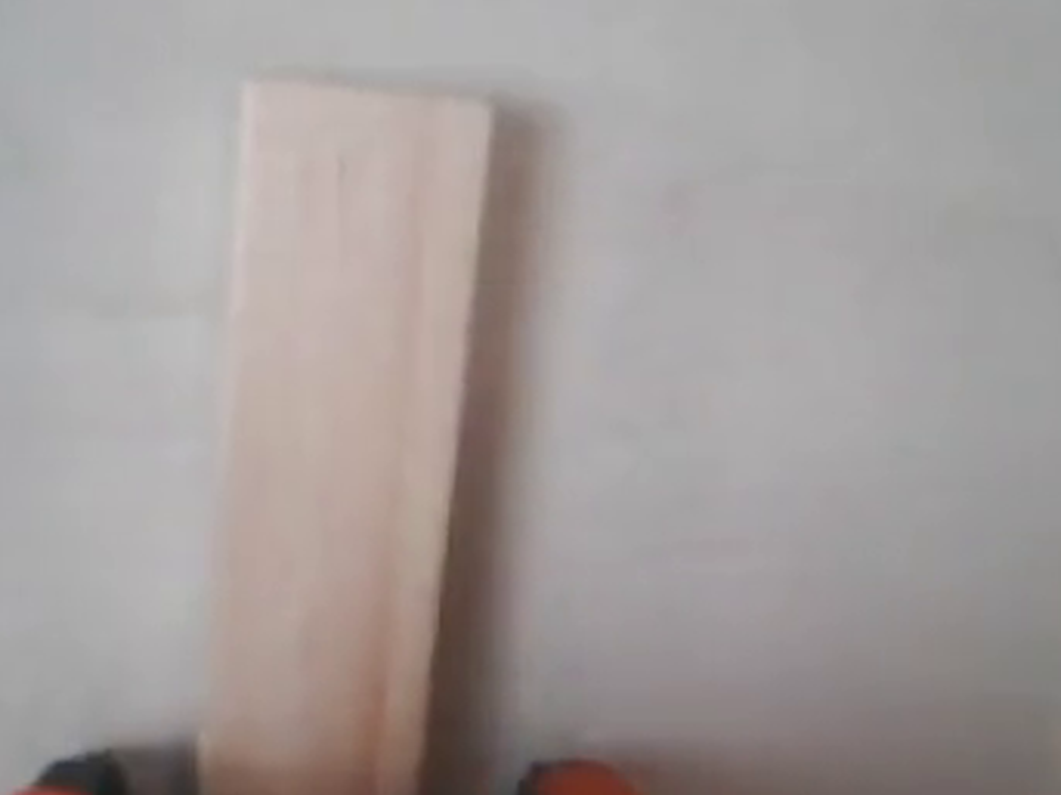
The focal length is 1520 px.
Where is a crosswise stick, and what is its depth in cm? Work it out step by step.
Pixel: (363, 184)
Endpoints: (211, 676), (424, 691)
Size in the image = √((424 - 211)² + (691 - 676)²) = 214 px
Real size ≈ 1.5 cm
Depth = focal length × real size / size in the image = 1520 × 1.5 / 214 = 10.7 cm
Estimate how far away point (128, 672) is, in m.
0.122
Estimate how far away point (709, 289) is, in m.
0.117
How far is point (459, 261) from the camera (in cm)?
10.3
